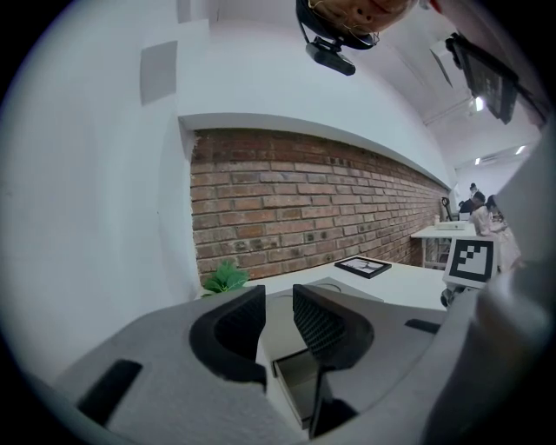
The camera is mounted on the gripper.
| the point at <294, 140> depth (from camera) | 63.5cm |
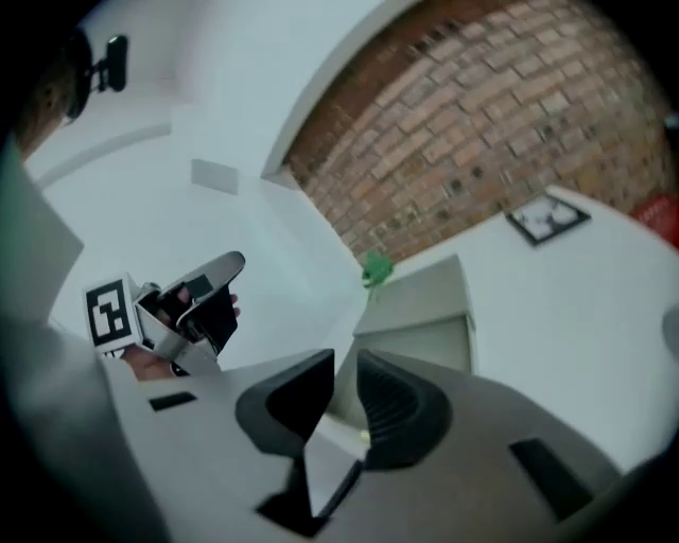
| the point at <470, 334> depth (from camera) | 19.2cm |
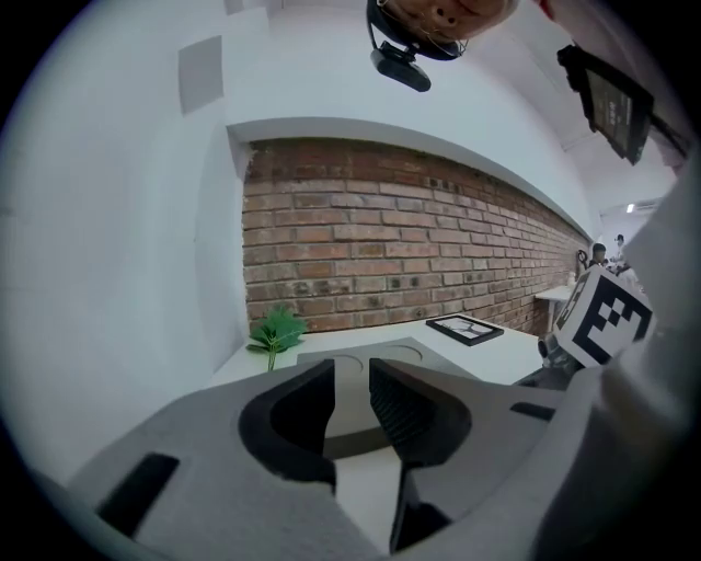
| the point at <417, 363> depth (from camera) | 24.0cm |
